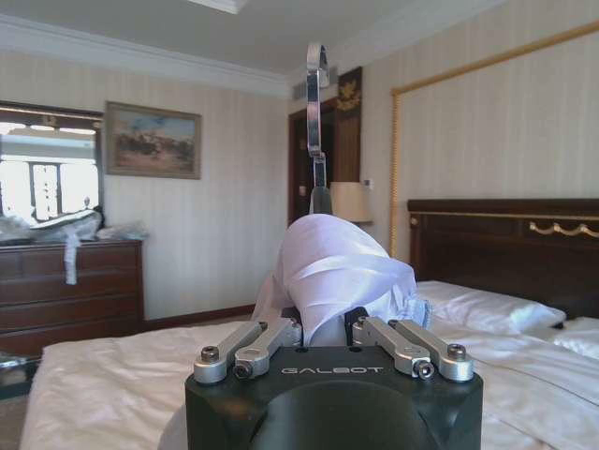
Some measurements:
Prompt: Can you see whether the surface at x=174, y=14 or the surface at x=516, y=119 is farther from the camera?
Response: the surface at x=174, y=14

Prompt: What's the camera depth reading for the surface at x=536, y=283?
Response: 6.2 feet

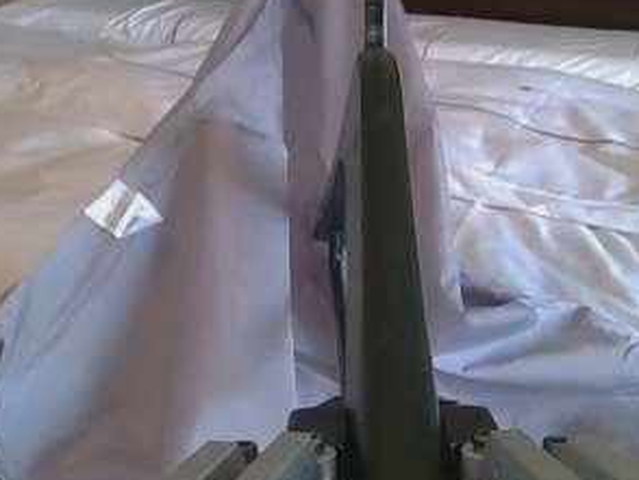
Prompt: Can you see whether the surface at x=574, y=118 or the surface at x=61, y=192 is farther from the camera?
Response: the surface at x=574, y=118

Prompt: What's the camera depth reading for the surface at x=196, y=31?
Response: 6.0 feet

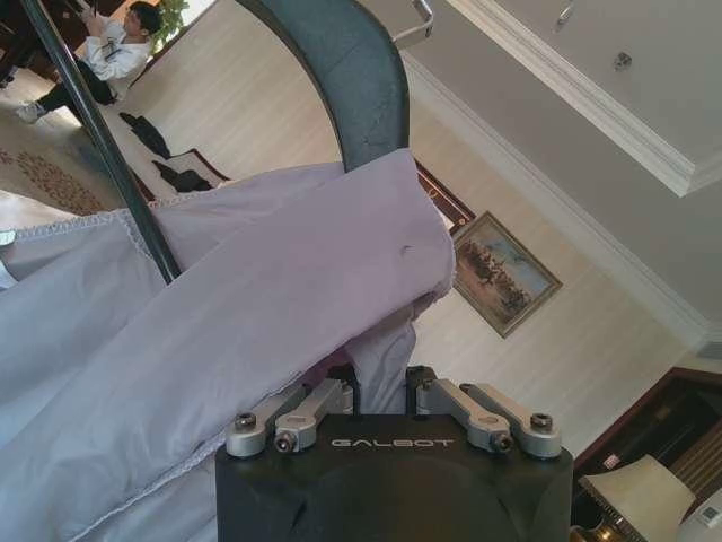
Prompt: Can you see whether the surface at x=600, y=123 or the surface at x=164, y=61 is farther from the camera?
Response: the surface at x=164, y=61

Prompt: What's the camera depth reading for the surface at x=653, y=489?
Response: 6.2 feet

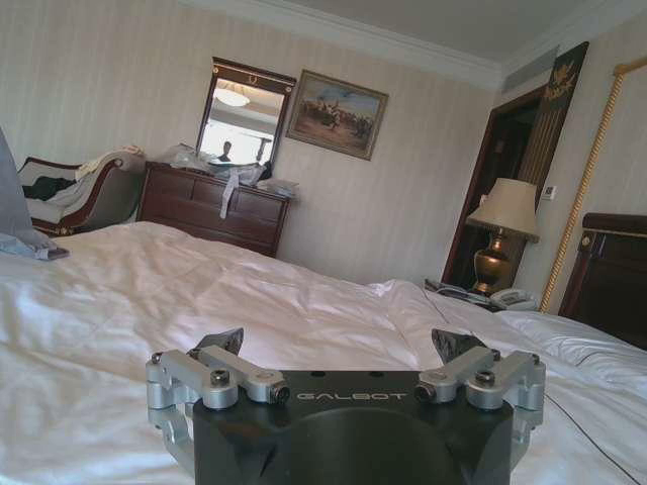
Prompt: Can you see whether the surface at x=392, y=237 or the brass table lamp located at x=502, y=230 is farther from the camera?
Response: the surface at x=392, y=237

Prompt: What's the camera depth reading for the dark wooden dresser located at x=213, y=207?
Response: 10.5 feet

